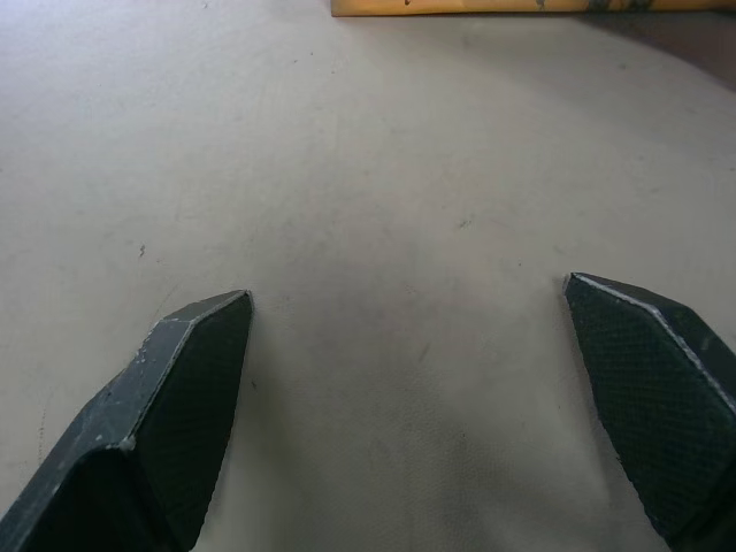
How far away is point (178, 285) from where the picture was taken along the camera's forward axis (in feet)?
0.365

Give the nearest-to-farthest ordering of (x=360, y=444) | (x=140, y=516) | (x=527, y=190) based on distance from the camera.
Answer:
(x=140, y=516)
(x=360, y=444)
(x=527, y=190)

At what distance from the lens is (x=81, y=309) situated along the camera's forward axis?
0.356 ft

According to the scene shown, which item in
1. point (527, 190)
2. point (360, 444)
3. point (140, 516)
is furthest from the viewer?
point (527, 190)

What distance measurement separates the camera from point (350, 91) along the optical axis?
0.146 meters

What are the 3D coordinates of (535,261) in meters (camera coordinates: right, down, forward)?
(0.041, -0.004, 0.111)

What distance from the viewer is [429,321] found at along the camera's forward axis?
103 millimetres

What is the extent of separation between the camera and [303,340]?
0.102 meters

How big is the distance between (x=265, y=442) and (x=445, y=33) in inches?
5.75

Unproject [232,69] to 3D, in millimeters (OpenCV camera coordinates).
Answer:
(-46, -71, 154)

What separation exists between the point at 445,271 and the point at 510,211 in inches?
1.04

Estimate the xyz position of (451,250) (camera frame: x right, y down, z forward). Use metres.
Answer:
(0.021, -0.007, 0.113)

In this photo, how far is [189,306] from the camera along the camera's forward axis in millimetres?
84

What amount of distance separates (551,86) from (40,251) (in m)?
0.157

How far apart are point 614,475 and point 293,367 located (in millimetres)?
67

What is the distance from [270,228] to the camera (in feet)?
0.392

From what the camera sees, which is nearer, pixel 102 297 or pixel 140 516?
pixel 140 516

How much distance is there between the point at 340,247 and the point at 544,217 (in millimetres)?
53

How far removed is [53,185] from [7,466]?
78mm

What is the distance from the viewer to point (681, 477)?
0.063 meters

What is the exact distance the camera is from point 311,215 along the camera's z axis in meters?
0.121

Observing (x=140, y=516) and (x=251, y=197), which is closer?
(x=140, y=516)
